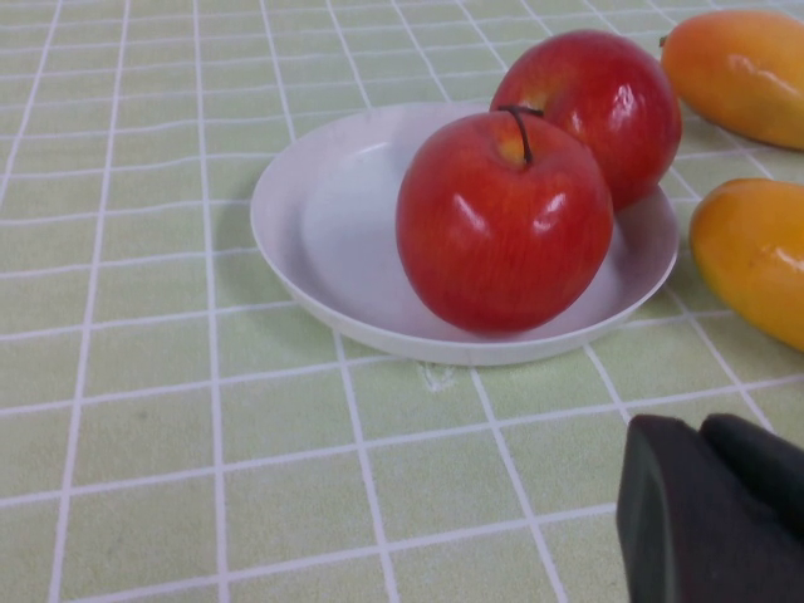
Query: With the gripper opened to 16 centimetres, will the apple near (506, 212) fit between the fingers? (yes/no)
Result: Yes.
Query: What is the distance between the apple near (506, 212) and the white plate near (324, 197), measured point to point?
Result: 13.8 centimetres.
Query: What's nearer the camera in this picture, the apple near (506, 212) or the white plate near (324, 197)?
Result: The apple.
